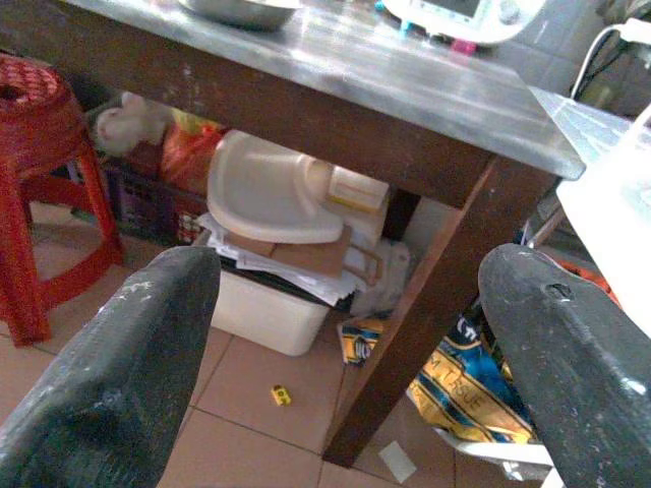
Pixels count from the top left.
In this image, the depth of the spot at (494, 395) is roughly 28.8in.
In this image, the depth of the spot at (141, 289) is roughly 2.8in.
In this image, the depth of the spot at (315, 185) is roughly 40.3in.
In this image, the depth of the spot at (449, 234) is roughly 18.3in.
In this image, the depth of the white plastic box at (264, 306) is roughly 35.3in.
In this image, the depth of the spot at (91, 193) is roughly 35.2in.
